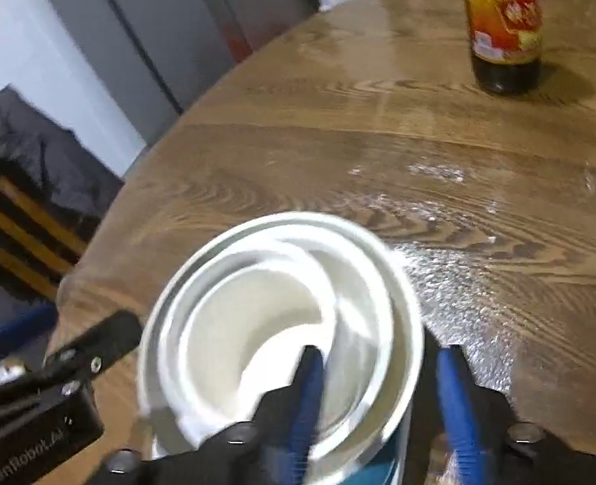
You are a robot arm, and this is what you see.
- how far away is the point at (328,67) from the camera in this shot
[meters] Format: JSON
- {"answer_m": 0.416}
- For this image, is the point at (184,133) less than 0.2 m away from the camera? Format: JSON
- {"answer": false}
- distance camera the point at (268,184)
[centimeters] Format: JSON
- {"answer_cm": 33.9}
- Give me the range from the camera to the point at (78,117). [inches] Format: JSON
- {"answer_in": 62.5}
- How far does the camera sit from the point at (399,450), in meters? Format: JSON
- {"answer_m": 0.164}
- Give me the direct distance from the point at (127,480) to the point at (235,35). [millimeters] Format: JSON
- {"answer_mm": 1233}
